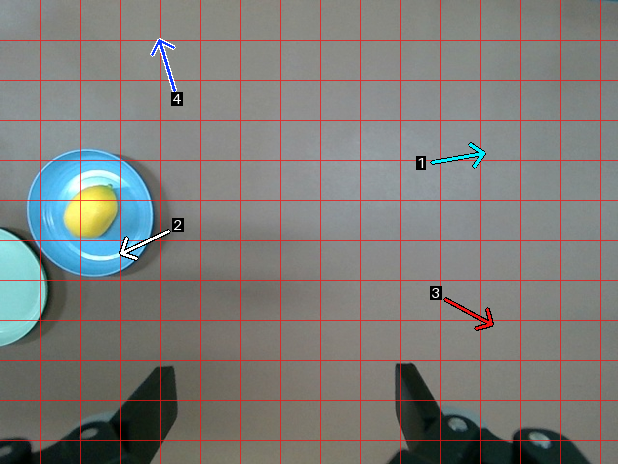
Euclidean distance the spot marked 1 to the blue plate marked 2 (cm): 59
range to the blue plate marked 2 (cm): 59
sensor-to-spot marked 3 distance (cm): 59
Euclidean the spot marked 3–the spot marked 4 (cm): 69
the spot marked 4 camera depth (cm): 57
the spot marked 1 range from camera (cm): 57
